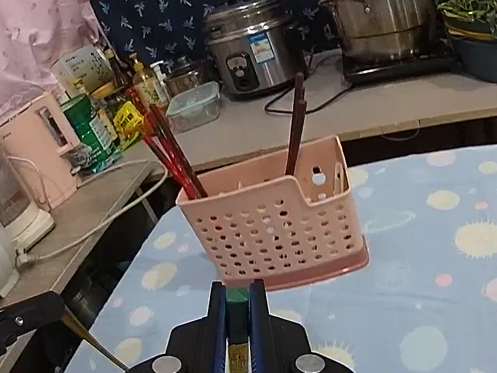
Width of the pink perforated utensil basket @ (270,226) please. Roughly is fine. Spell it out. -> Eighteen centimetres.
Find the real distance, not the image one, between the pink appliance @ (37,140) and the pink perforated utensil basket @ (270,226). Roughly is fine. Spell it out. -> Sixty-four centimetres.
